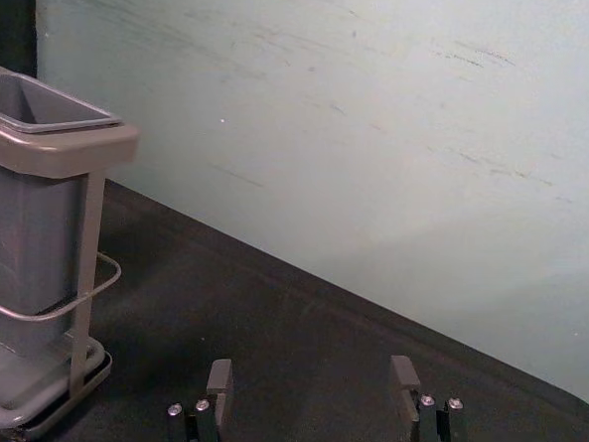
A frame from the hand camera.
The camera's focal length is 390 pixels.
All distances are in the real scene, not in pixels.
The distance separating the point at (247, 302) and the point at (265, 146) is roughly 0.42 m.
From the lens, the point at (265, 146) is about 0.72 m away.
The distance from the camera to the point at (476, 83) is 0.59 m.
Looking through the camera, the point at (107, 159) is about 0.16 m away.
